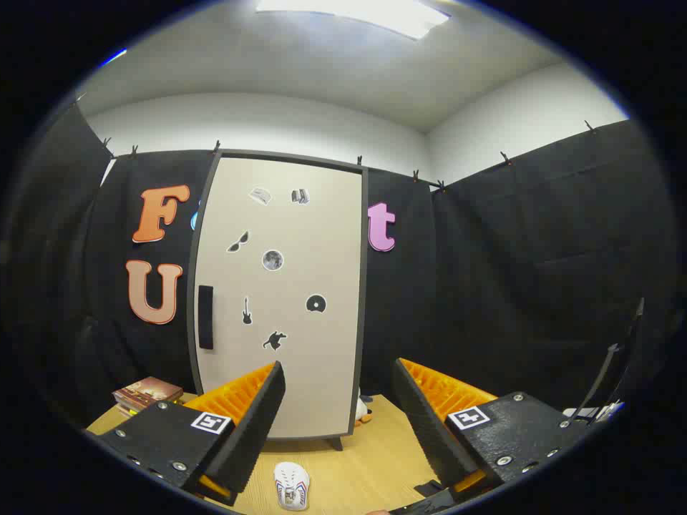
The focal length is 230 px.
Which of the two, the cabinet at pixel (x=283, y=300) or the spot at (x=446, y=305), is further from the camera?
The spot at (x=446, y=305) sits farther back.

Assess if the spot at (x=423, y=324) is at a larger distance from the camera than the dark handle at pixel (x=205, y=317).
Yes

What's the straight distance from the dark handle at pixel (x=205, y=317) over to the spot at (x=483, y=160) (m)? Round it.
Just about 1.62 metres.

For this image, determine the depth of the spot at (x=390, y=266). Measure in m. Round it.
Around 1.19 metres.

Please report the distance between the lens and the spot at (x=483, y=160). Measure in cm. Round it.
Somewhere near 117 centimetres.

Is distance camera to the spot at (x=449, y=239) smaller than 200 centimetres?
Yes

